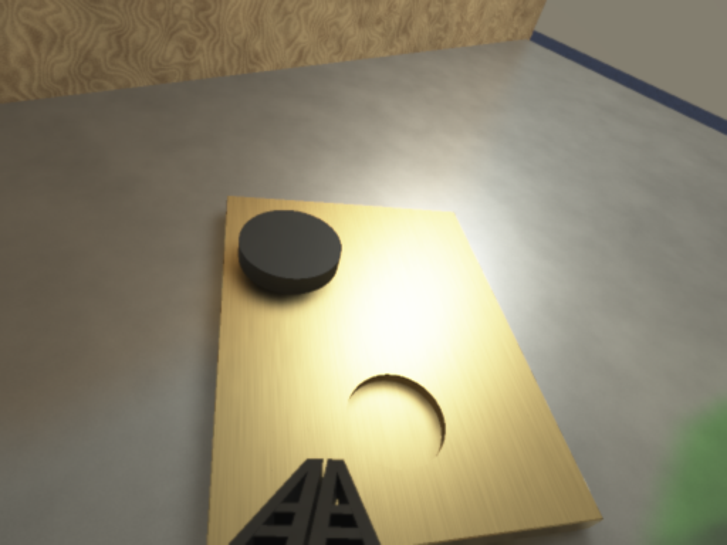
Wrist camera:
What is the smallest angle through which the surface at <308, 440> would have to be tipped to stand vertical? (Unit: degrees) about 90 degrees
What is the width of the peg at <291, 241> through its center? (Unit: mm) about 55mm
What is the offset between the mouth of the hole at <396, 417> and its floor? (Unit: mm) about 6mm
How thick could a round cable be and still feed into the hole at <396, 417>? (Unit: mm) about 44mm
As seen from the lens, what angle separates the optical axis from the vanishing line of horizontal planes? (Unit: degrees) about 43 degrees
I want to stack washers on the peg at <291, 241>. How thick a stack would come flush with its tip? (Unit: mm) about 12mm
